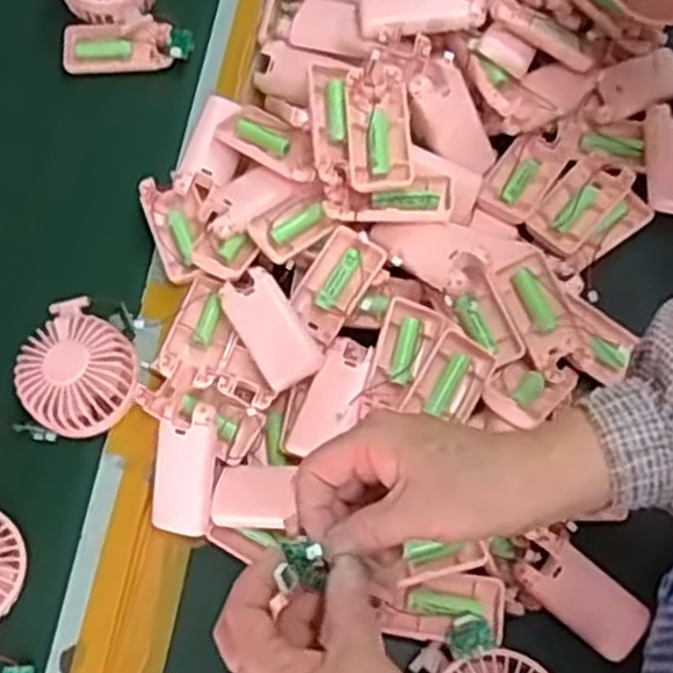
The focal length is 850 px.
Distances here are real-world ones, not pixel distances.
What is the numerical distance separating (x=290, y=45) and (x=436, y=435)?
0.448m

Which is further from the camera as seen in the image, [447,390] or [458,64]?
[458,64]

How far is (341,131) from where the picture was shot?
652mm

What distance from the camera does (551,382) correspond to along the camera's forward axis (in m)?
0.634

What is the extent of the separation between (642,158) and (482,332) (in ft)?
0.753

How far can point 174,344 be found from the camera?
24.89 inches

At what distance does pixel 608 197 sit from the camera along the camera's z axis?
0.704m

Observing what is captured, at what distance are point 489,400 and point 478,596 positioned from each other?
5.24 inches

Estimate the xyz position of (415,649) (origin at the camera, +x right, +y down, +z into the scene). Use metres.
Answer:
(0.054, 0.213, 0.576)

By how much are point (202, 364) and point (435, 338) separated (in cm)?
17.3

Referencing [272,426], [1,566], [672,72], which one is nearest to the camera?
[1,566]

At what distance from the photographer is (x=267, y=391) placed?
2.019ft

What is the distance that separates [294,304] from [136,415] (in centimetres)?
14.5

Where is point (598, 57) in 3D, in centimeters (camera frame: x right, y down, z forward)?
(21.7, -23.3, 74.4)

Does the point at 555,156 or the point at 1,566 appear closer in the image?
the point at 1,566

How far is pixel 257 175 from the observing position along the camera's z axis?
67.2 cm

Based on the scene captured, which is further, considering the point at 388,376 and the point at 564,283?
the point at 564,283

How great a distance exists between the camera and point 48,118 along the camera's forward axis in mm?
795

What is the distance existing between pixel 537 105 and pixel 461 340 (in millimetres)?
208

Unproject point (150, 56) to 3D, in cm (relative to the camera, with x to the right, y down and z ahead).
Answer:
(-16.5, -24.7, 75.0)

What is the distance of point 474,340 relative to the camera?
630mm

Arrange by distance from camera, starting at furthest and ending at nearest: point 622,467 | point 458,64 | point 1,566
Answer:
point 458,64 > point 1,566 > point 622,467

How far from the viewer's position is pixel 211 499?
0.598 meters
